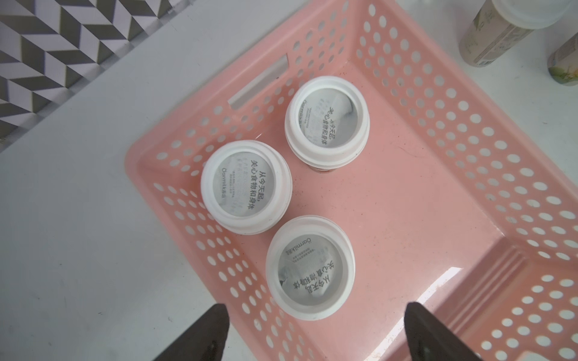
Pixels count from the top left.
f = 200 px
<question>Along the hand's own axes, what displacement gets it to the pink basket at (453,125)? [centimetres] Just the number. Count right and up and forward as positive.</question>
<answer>15.0, 5.2, 14.9</answer>
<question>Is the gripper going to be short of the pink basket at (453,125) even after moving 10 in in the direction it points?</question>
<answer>no</answer>
